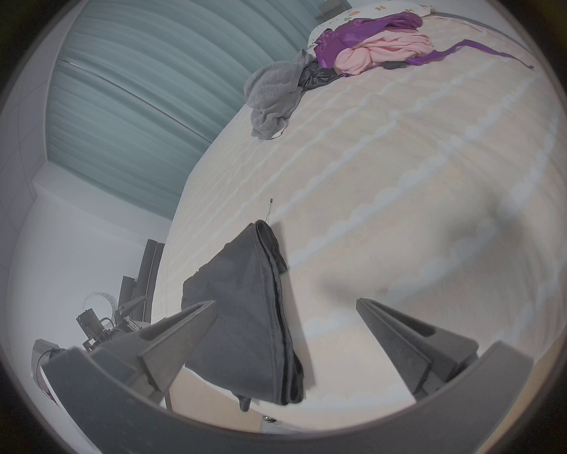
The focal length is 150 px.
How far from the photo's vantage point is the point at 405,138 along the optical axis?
0.12 meters

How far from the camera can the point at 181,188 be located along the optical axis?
1.82 meters

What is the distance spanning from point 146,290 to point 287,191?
2515 millimetres

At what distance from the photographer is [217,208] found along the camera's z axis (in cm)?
39.2

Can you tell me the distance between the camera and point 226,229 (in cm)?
31.2

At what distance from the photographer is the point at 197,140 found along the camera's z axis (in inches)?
53.18

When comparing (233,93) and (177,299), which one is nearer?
(177,299)

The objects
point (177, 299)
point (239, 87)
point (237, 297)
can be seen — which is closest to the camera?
point (237, 297)

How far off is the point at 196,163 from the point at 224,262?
5.928ft

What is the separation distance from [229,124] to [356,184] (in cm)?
112.1

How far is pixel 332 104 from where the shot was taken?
22.9 cm

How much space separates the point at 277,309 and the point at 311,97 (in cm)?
42.6

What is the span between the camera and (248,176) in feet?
1.09

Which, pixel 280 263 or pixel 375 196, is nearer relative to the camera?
pixel 375 196

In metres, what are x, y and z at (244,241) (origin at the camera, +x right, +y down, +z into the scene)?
(-0.056, 0.021, 0.219)

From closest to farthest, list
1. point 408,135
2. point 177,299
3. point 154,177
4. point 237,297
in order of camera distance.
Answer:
point 408,135 < point 237,297 < point 177,299 < point 154,177

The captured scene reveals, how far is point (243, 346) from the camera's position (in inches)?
6.14

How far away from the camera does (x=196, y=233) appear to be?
0.46 meters

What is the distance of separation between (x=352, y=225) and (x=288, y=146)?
0.674ft

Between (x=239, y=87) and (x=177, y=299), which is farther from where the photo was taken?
(x=239, y=87)

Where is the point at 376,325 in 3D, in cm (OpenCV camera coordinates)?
(4.9, 5.1, 6.4)

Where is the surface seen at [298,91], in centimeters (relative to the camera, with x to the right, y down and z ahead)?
(4.1, -35.4, 31.9)

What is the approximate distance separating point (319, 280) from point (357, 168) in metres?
0.13
